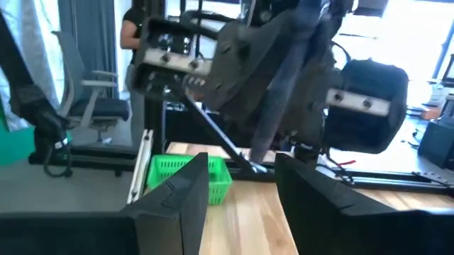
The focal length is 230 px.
How far do the arm's fingertips sit from the green tray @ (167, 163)?
The gap is 42 cm.
